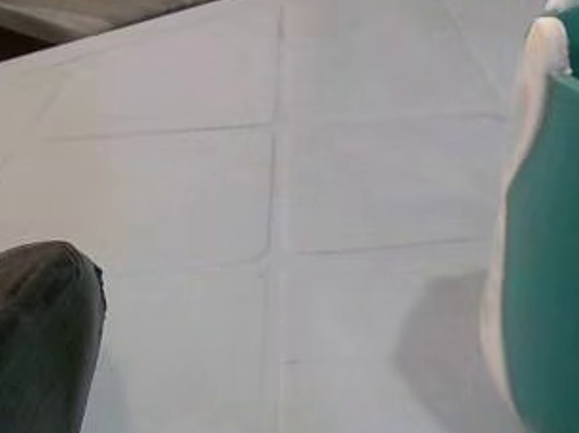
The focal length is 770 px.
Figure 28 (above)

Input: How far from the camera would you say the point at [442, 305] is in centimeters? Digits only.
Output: 22.5
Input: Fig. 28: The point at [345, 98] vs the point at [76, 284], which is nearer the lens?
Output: point at [76, 284]
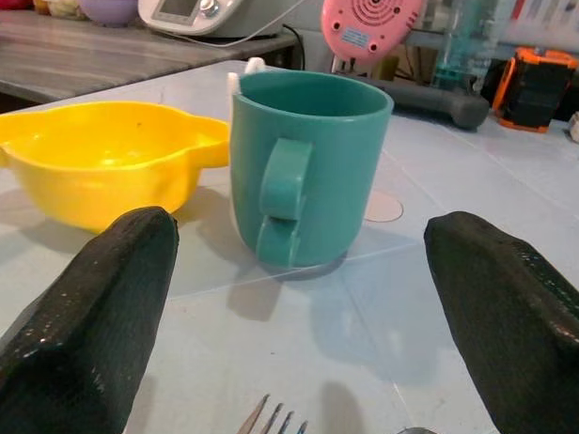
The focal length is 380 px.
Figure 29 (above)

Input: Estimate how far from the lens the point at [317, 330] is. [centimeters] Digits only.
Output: 17.7
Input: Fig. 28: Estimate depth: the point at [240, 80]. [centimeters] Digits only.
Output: 38.4
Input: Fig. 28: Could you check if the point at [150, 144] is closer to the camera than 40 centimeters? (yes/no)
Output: Yes.
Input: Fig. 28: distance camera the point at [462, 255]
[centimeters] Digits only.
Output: 24.6
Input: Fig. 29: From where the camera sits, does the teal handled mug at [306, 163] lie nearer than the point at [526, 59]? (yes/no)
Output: Yes.
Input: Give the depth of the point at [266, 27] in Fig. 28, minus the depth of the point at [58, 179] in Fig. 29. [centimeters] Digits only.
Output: 28.6
